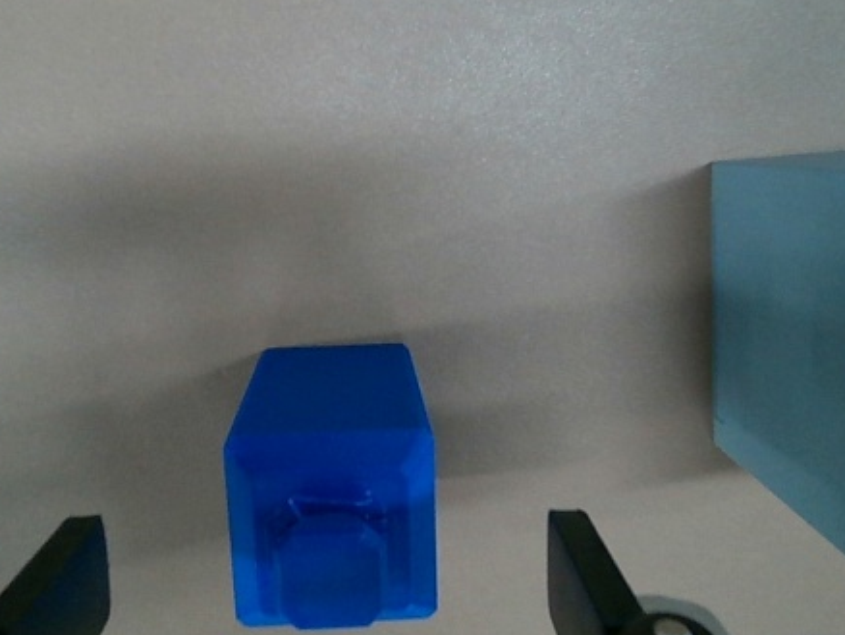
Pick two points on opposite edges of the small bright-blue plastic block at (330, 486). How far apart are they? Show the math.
True size ~ 4.6 cm
Opposite edges: (227, 491), (434, 482)
Apparent size = sqrt((434 - 227)**2 + (491 - 482)**2) = 207 px
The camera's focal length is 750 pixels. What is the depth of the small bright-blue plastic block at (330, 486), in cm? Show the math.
Distance from the camera = focal length * true size / apparent size = 750 * 4.6 / 207 = 16.7 cm
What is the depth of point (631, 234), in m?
0.23
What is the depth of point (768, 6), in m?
0.22
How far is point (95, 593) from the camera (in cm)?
13.4
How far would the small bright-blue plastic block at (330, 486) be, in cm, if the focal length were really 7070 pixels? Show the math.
Distance from the camera = focal length * true size / apparent size = 7070 * 4.6 / 207 = 157.1 cm
